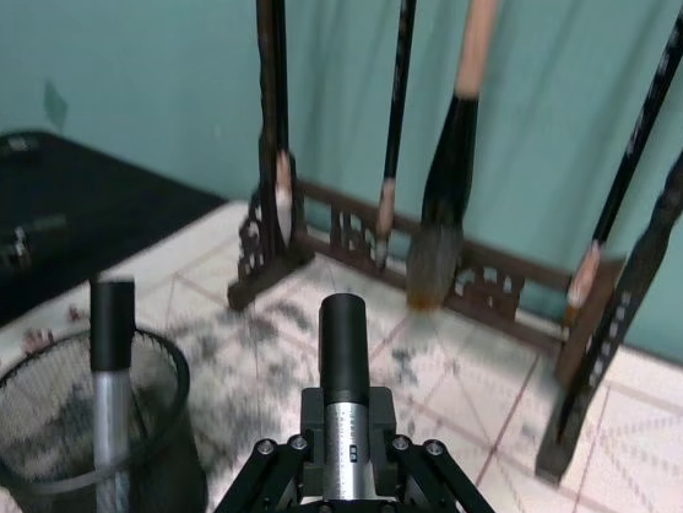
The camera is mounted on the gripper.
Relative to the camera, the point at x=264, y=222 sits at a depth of 38 centimeters.
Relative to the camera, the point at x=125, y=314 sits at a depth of 21 centimeters.
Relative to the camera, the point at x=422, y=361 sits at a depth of 32 centimeters.
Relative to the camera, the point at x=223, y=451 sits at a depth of 27 centimeters.
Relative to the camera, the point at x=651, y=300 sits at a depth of 37 centimeters.
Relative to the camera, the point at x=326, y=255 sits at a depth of 39 centimeters.
